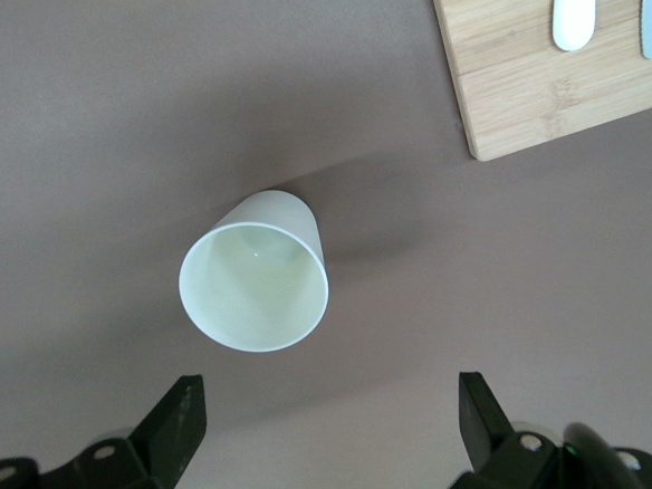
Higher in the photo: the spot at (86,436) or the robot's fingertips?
The robot's fingertips.
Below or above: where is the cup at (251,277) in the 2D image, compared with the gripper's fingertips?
Above.
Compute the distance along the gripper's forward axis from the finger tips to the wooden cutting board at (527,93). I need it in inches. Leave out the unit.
4.1
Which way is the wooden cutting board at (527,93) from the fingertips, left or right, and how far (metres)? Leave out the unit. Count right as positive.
+0.111
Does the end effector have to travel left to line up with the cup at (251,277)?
Yes.
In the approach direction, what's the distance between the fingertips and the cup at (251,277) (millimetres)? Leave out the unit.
115
